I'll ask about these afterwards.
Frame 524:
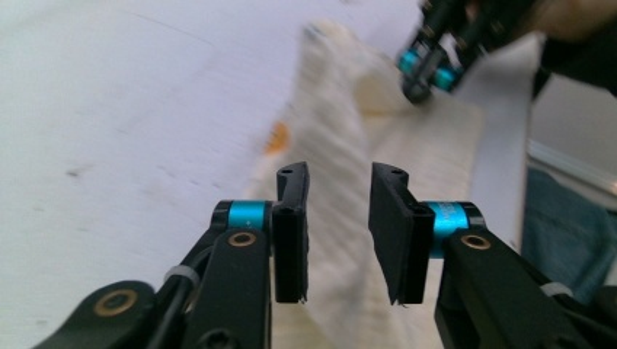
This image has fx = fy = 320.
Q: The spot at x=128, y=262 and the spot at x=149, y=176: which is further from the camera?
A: the spot at x=149, y=176
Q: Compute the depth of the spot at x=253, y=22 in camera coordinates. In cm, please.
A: 33.2 cm
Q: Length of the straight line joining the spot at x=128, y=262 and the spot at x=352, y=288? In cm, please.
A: 11.9 cm
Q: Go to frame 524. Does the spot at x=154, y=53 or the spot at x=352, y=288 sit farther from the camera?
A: the spot at x=154, y=53
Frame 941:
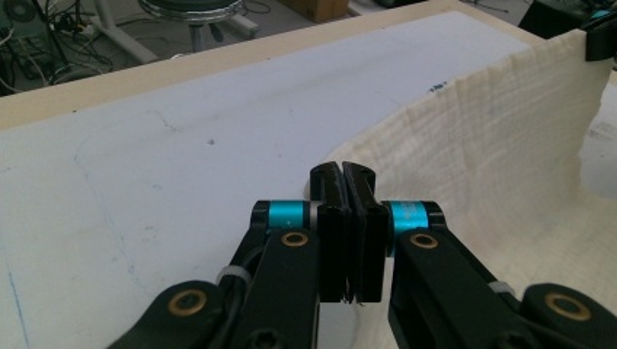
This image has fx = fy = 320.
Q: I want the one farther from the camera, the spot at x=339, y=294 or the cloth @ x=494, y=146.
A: the cloth @ x=494, y=146
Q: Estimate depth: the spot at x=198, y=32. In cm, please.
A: 100.3 cm
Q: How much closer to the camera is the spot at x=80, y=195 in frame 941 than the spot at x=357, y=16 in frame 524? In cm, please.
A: 14.3 cm
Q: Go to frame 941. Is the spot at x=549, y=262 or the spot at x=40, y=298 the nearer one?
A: the spot at x=40, y=298
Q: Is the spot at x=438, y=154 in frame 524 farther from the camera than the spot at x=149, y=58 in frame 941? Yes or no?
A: no
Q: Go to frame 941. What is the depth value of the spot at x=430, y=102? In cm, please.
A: 17.9 cm
